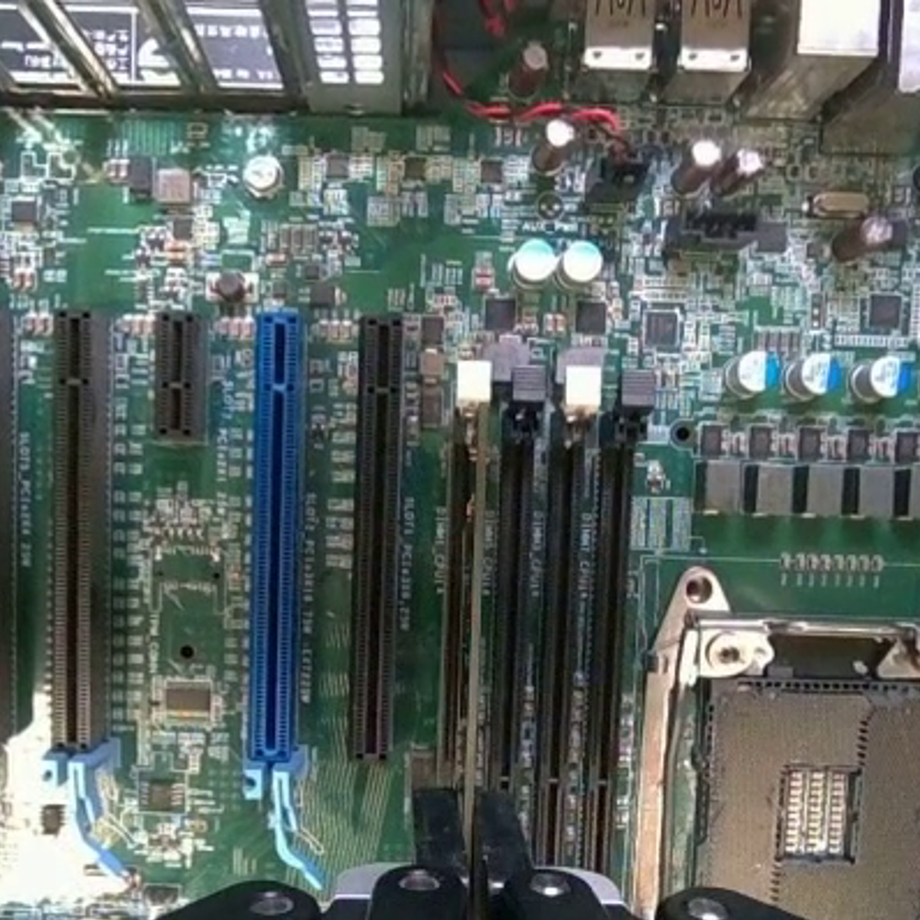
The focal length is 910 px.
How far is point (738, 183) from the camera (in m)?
0.177
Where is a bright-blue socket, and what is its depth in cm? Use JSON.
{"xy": [276, 532], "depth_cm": 18.2}
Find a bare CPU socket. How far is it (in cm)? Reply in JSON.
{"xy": [817, 798], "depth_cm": 19.1}
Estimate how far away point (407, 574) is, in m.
0.189
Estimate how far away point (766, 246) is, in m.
0.184
